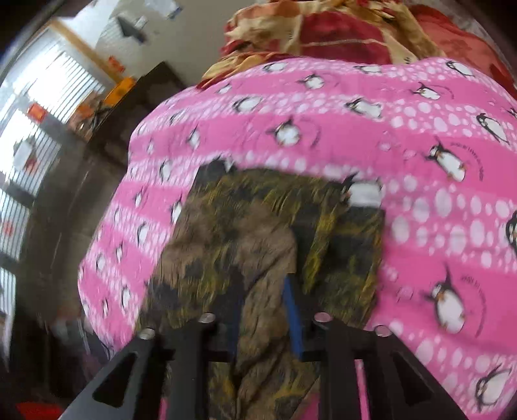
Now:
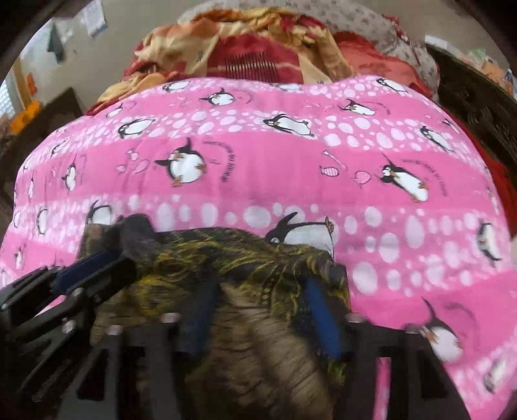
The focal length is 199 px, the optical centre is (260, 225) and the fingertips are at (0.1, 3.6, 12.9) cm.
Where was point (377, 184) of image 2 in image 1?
[420, 160]
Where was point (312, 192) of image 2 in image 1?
[370, 160]
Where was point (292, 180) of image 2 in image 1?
[358, 150]
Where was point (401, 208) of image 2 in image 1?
[436, 181]
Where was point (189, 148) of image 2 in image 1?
[290, 123]
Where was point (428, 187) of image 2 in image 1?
[466, 169]
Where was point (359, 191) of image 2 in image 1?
[404, 163]
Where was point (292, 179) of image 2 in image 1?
[359, 150]
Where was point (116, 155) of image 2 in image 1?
[234, 125]
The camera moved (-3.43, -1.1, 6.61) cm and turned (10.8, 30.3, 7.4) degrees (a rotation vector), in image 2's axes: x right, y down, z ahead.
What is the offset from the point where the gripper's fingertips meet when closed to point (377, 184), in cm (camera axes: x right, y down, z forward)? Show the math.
Same point in image 1: (420, 160)
Lens distortion: too large to triangulate
Estimated depth ≈ 12.9 cm
Right of the camera ≈ 8.9 cm
Down from the camera ≈ -3.0 cm
From the fingertips = (right, down, depth) - fingertips = (8.9, -3.0, 12.9) - (0.1, 3.6, 12.9) = (8.8, -6.6, 0.0) cm
Between the fingers? no
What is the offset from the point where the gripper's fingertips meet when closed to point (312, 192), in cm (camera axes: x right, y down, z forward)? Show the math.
Same point in image 1: (370, 160)
Lens distortion: too large to triangulate
Estimated depth ≈ 13.2 cm
Right of the camera ≈ 3.6 cm
Down from the camera ≈ -2.3 cm
From the fingertips = (right, down, depth) - fingertips = (3.6, -2.3, 13.2) - (0.1, 3.6, 12.9) = (3.5, -5.9, 0.3) cm
Between the fingers? no
